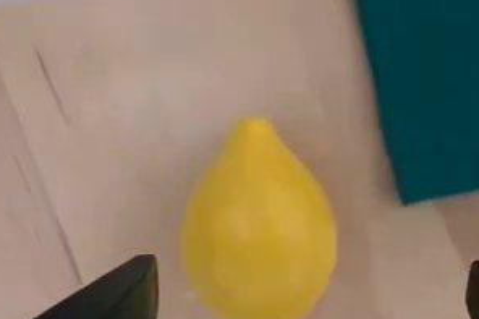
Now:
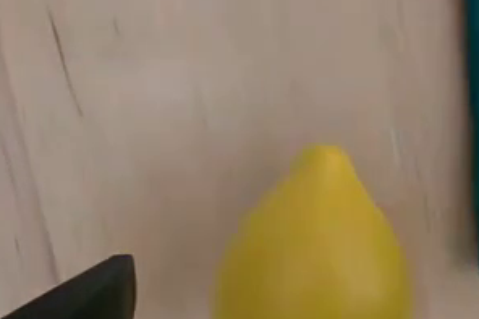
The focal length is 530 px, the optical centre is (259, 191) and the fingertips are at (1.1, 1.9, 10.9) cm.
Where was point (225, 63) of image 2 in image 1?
[175, 67]
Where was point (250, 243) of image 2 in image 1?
[202, 201]
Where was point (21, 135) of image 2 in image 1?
[27, 145]
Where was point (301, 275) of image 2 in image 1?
[242, 221]
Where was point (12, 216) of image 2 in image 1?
[29, 210]
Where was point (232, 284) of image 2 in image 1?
[193, 233]
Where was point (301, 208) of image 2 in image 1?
[235, 167]
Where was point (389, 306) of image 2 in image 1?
[317, 236]
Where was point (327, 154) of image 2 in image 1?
[252, 123]
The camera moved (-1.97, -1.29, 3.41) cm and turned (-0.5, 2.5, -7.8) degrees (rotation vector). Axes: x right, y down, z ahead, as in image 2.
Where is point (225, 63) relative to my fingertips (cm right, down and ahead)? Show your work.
Same point in image 1: (175, 67)
Lens distortion: small
Corrected for the turn = (175, 67) rotated by (0.5, -2.5, 7.8) degrees = (169, 49)
Disparity in x = 169 - 225 = -56 px
Pixels from centre = 169 - 259 = -90 px
Depth = (focal length · move right - pixels from centre · move ahead) / disparity = (530 · (-1.97) - (-90) · 3.41) / (-56) = (-1044.1 - (-306.9)) / (-56) = -737.2 / (-56) = 13.2 cm
Right of the camera = (x - centre x) · depth / focal length = (225 - 259) · 13.2 / 530 = -0.8 cm
Down from the camera = (y - centre y) · depth / focal length = (63 - 191) · 13.2 / 530 = -3.2 cm
Offset = (right, down, depth) - fingertips = (-0.8, -3.2, 13.2) - (1.1, 1.9, 10.9) = (-1.9, -5.1, 2.3) cm
Between the fingers? no
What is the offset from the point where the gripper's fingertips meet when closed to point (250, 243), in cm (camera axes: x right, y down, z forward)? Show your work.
Same point in image 1: (202, 201)
Lens distortion: small
Corrected for the turn = (202, 201) rotated by (0.5, -2.5, 7.8) degrees = (178, 187)
Disparity in x = 178 - 250 = -72 px
Pixels from centre = 178 - 259 = -81 px
Depth = (focal length · move right - pixels from centre · move ahead) / disparity = (530 · (-1.97) - (-81) · 3.41) / (-72) = (-1044.1 - (-276.21)) / (-72) = -767.89 / (-72) = 10.7 cm
Right of the camera = (x - centre x) · depth / focal length = (250 - 259) · 10.7 / 530 = -0.2 cm
Down from the camera = (y - centre y) · depth / focal length = (243 - 191) · 10.7 / 530 = 1.0 cm
Offset = (right, down, depth) - fingertips = (-0.2, 1.0, 10.7) - (1.1, 1.9, 10.9) = (-1.3, -0.9, -0.2) cm
Between the fingers? yes
